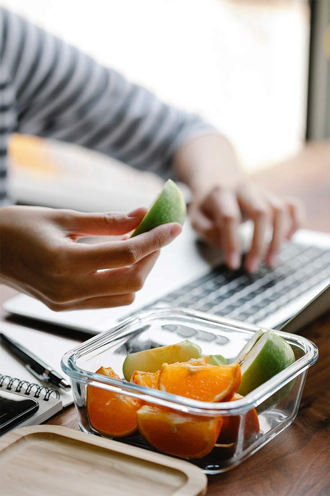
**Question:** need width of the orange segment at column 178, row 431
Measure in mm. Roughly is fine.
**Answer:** Around 31mm.

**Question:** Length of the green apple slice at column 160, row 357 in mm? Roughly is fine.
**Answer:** Around 67mm.

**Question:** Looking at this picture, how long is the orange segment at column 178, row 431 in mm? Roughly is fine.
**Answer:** Around 60mm.

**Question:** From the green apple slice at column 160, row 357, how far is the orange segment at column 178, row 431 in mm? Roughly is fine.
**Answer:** Around 87mm.

